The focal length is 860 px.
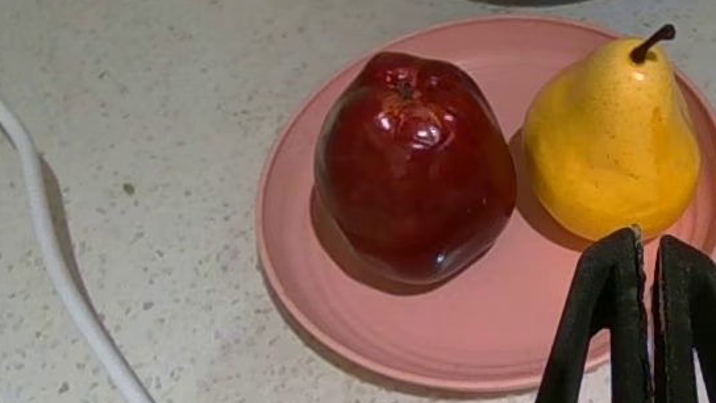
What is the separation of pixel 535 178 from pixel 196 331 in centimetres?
14.4

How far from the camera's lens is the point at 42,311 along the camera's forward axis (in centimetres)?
37.1

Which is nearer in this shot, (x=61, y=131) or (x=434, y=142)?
(x=434, y=142)

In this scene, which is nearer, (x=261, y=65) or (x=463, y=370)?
(x=463, y=370)

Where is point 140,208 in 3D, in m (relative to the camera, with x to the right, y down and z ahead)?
(-0.090, 0.004, 0.397)

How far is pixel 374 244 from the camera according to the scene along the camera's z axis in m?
0.302

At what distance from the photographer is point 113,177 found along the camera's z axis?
1.352 feet

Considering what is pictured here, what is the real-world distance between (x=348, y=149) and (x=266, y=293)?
89 mm

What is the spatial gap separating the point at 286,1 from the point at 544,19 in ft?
0.464

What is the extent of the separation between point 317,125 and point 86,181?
0.346 feet

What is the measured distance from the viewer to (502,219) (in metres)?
0.311

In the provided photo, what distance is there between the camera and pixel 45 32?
486 millimetres

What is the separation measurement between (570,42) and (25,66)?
0.871 ft

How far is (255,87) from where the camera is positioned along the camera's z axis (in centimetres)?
43.6

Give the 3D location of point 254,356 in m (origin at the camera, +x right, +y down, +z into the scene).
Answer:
(-0.038, 0.059, 0.338)

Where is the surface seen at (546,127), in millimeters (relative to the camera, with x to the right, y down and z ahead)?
(70, -28, 315)

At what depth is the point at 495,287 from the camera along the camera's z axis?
0.328 meters

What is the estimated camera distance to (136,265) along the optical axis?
0.377 metres

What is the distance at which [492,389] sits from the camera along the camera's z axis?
0.294m

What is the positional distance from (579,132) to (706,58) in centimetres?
14.7

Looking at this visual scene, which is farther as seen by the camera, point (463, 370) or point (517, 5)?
point (517, 5)
